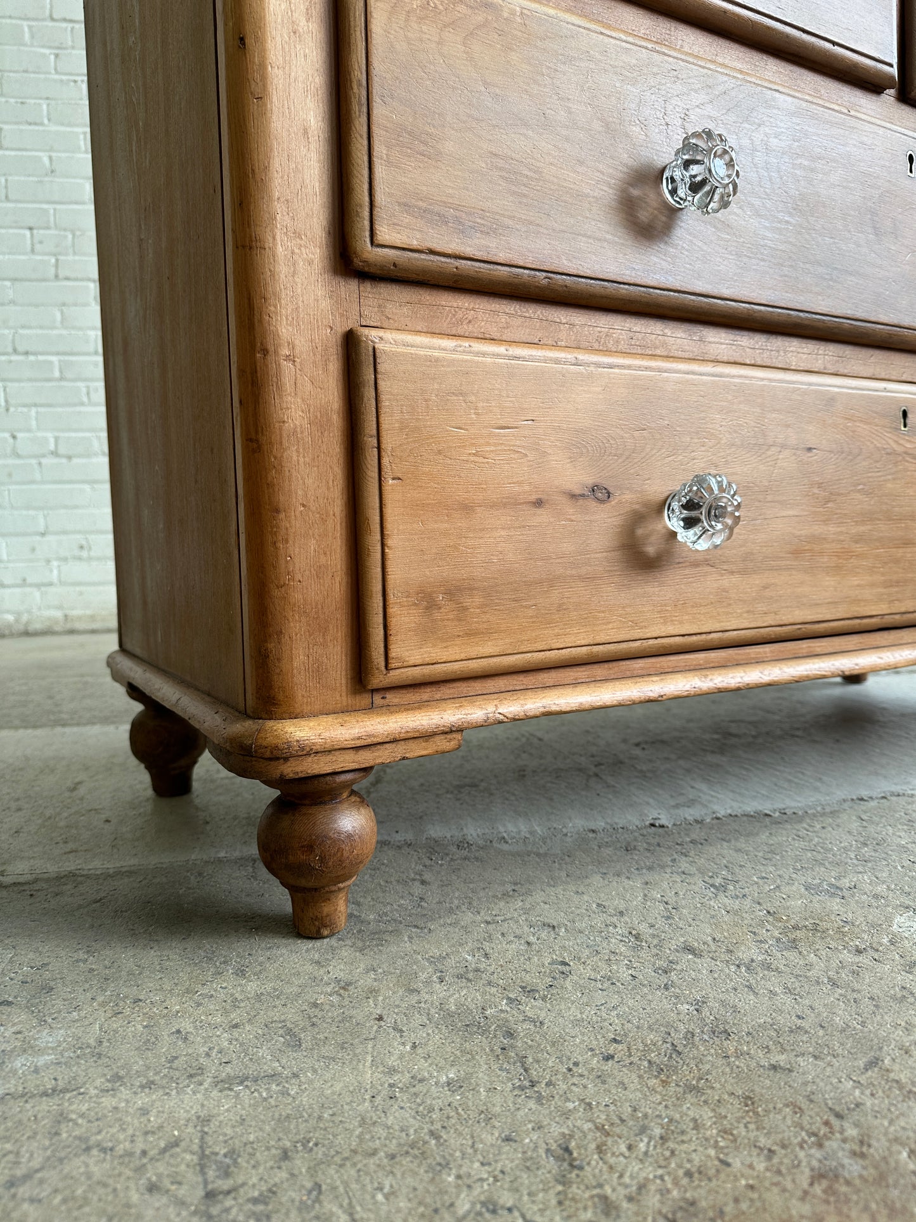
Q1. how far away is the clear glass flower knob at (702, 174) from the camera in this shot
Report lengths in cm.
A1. Its depth is about 88.2 cm.

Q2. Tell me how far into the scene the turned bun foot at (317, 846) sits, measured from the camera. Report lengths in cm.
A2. The turned bun foot at (317, 846) sits about 79.9 cm away.

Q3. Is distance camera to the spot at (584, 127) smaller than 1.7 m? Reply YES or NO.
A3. YES

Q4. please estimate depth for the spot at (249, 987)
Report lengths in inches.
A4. 30.2 in from the camera.

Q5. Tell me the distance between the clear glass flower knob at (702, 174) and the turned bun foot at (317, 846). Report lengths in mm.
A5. 546 mm

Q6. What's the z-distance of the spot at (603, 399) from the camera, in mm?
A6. Maybe 879 mm.

